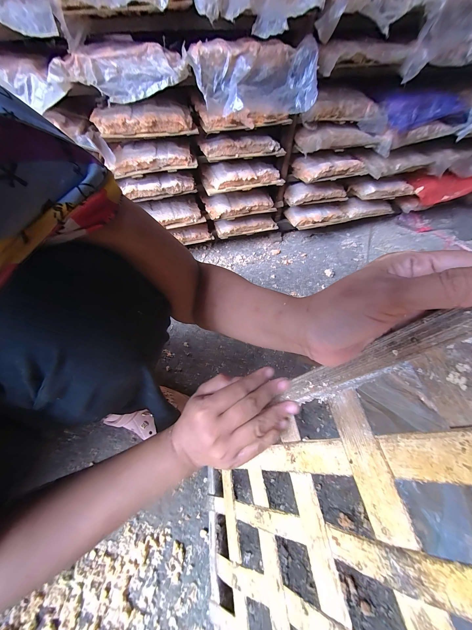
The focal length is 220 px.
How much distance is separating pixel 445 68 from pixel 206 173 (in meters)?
0.64

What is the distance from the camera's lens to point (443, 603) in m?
0.12

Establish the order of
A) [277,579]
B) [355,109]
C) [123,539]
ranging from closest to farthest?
[277,579] < [123,539] < [355,109]

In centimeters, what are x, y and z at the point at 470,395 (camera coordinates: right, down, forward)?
(12.7, 4.4, 12.0)

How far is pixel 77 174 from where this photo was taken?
16.9 centimetres

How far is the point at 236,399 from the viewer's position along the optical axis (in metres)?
0.23

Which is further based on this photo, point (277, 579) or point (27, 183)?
point (277, 579)

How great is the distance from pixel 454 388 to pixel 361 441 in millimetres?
77

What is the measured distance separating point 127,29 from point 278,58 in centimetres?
32.4

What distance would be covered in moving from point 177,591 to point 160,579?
32 mm

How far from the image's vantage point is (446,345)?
12.7 centimetres

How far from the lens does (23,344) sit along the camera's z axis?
0.14 metres

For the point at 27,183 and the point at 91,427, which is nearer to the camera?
the point at 27,183

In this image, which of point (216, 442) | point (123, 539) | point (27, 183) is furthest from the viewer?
point (123, 539)

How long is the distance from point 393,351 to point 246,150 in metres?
0.69

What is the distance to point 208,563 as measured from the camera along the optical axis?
372 millimetres

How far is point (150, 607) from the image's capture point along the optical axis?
343 millimetres

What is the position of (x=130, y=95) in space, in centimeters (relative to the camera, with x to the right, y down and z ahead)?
(-21.5, -44.8, 45.3)

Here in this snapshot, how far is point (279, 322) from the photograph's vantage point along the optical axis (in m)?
0.18

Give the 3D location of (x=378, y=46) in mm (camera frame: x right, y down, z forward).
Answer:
(324, -610, 506)

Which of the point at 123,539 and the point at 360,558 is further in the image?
the point at 123,539

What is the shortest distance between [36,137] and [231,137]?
2.020 feet

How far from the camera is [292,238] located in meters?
0.95
